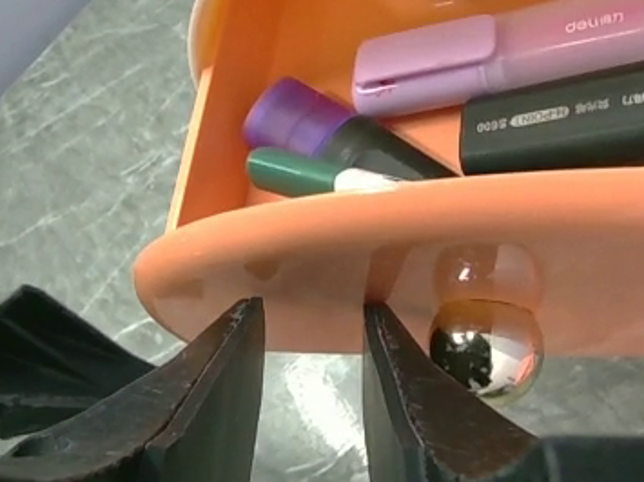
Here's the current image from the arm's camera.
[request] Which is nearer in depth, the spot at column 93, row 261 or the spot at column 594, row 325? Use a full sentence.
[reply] Out of the spot at column 93, row 261 and the spot at column 594, row 325, closest to the camera is the spot at column 594, row 325.
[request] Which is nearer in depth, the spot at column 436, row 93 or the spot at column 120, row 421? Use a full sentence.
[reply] Out of the spot at column 436, row 93 and the spot at column 120, row 421, closest to the camera is the spot at column 120, row 421.
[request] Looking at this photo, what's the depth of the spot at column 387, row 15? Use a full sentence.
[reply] The distance from the camera to the spot at column 387, row 15 is 22.1 centimetres.
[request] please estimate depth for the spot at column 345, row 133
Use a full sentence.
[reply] The range from the camera to the spot at column 345, row 133 is 19.8 centimetres.
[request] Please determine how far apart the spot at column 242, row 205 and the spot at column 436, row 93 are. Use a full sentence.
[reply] From the spot at column 242, row 205 to the spot at column 436, row 93 it is 6.7 centimetres.
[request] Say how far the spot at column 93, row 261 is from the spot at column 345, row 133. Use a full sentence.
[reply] The spot at column 93, row 261 and the spot at column 345, row 133 are 38.3 centimetres apart.
